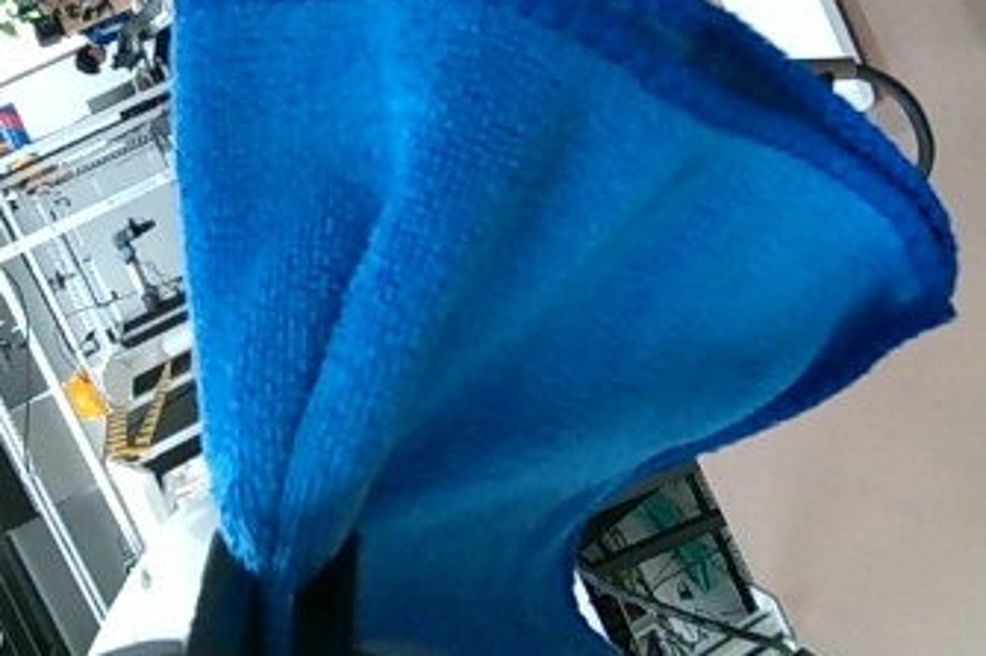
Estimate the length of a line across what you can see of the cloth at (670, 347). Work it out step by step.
Real span ≈ 11.1 cm
Edges: (199, 386), (938, 325)
Span in pixels = √((938 − 199)² + (386 − 325)²) = 742 px
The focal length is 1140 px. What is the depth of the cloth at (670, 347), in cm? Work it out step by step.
Depth = focal length × real span / span in pixels = 1140 × 11.1 / 742 = 17.1 cm
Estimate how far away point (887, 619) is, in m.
1.017
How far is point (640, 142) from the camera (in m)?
0.157
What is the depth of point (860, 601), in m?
1.053
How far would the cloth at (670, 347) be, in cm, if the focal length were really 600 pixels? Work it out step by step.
Depth = focal length × real span / span in pixels = 600 × 11.1 / 742 = 9.0 cm
